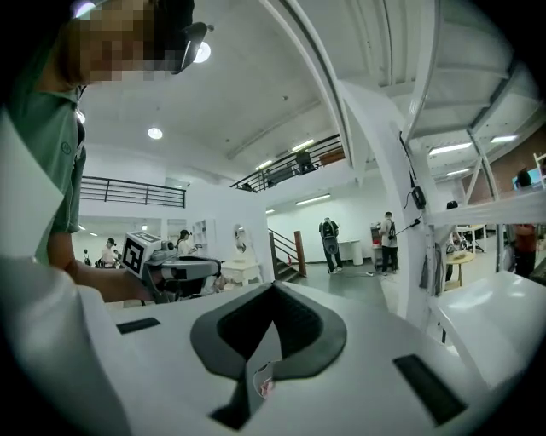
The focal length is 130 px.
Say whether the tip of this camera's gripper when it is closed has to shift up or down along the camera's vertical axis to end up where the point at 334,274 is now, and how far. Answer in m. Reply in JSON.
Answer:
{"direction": "down", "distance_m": 1.344}

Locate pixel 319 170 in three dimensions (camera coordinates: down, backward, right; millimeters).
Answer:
(-1339, -3269, 1200)

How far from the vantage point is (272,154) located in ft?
22.065

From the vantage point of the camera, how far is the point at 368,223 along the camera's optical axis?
3.450 m

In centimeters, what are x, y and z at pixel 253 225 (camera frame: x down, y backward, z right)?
(10.3, -249.2, -41.7)

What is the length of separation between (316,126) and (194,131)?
524.0 cm

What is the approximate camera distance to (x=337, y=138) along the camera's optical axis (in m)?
3.248

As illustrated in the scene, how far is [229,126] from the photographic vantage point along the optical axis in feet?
14.535

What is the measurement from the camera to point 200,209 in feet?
11.943

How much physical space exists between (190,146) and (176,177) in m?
1.575

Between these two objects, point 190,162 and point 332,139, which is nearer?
point 332,139

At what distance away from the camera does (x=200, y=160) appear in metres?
5.299

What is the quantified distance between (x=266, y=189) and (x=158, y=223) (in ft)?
13.755

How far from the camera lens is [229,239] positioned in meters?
2.808

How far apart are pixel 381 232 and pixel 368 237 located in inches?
29.86

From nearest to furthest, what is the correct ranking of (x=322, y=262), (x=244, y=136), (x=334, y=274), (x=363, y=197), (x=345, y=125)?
(x=345, y=125)
(x=334, y=274)
(x=363, y=197)
(x=322, y=262)
(x=244, y=136)

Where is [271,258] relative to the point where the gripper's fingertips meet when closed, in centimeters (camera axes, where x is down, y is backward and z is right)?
(63.9, -215.5, -5.5)

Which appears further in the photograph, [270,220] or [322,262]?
[270,220]

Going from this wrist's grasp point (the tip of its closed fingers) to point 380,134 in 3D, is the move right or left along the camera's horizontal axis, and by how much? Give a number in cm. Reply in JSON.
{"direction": "right", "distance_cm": 64.2}

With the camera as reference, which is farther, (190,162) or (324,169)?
(190,162)

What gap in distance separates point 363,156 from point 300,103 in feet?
12.141

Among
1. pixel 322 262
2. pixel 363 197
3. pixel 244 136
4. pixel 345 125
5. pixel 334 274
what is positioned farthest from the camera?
pixel 244 136

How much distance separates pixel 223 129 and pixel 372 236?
671.1cm

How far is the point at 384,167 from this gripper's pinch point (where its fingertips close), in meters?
0.948

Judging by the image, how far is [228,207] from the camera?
2.913 meters

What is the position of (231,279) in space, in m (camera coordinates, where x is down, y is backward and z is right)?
(1.061, -2.105, -0.771)

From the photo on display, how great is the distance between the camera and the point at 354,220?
12.092 feet
